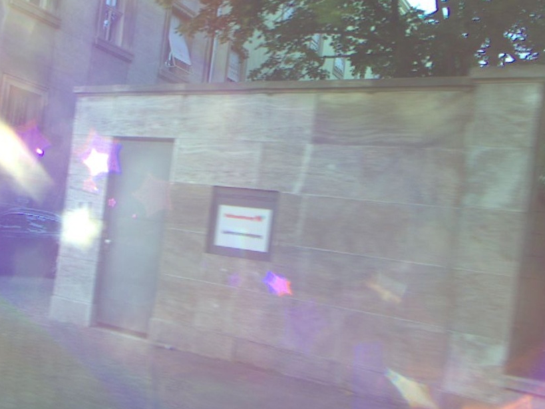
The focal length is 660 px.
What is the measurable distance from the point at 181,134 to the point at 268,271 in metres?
2.00

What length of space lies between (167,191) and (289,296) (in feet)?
6.89

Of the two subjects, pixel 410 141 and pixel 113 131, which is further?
pixel 113 131

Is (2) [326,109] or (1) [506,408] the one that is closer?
(1) [506,408]

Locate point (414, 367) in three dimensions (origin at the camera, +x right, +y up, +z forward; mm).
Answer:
(1357, -1535, 6689)

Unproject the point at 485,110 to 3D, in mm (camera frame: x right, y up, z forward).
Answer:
(1885, 803, 6444)

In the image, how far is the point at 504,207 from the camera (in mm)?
6287

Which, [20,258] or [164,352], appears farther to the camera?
[20,258]

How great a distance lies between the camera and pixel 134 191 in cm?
842

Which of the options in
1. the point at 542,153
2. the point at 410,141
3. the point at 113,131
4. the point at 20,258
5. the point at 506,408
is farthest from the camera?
the point at 20,258

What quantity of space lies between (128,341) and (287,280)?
7.14 feet

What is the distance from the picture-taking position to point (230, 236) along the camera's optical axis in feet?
25.5

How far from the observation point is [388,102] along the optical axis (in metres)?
7.09

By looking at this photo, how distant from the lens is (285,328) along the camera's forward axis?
7.29m

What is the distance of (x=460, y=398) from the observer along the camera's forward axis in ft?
20.4

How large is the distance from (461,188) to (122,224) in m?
4.14

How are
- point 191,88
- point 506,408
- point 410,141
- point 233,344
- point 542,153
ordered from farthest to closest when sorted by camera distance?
point 191,88
point 233,344
point 410,141
point 542,153
point 506,408

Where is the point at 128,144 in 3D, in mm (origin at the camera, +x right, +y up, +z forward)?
(-1905, 770, 8542)

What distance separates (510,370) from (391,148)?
7.50ft

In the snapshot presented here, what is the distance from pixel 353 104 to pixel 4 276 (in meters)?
9.69

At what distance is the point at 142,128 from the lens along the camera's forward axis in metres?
8.37

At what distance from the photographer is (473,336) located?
6.25 metres

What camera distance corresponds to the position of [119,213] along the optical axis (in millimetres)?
8489
